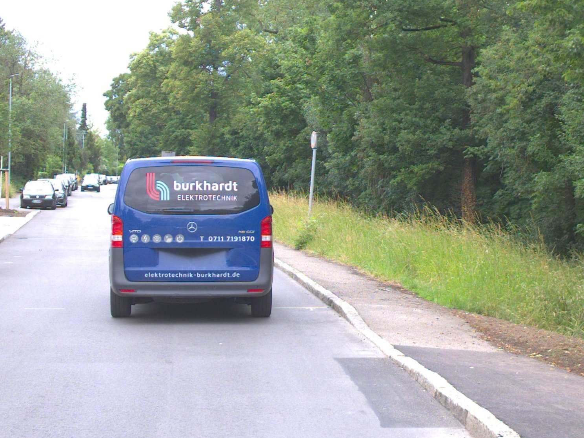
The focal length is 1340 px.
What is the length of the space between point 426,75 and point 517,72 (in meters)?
10.7

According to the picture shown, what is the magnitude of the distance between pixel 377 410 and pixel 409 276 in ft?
40.4

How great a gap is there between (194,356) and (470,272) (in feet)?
28.8

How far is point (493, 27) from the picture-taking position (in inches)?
1774

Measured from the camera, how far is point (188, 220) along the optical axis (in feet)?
47.0

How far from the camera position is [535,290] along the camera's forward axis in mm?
18638

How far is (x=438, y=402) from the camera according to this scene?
9738 millimetres

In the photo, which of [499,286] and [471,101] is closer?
[499,286]

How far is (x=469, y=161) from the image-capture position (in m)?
49.1

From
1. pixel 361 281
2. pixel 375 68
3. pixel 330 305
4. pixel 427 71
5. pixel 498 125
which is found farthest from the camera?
pixel 375 68

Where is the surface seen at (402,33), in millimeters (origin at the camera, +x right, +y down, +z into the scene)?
(3841, -6423, 46751)

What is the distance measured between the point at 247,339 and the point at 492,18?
109 ft

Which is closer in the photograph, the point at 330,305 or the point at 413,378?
the point at 413,378

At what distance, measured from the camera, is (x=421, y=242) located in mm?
24443

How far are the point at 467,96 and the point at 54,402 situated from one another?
38015 millimetres

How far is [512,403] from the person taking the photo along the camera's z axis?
9.21 meters

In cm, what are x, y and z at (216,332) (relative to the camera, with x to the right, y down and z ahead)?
(-78, 118, 1400)

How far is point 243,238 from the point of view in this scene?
14.3 meters

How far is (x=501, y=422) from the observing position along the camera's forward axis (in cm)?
812

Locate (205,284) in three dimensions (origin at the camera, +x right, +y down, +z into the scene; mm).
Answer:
(-924, 691, 14377)

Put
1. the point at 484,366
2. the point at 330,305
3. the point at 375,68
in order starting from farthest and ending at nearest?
the point at 375,68, the point at 330,305, the point at 484,366

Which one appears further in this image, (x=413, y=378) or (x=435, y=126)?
(x=435, y=126)

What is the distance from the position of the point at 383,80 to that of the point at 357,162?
397 cm
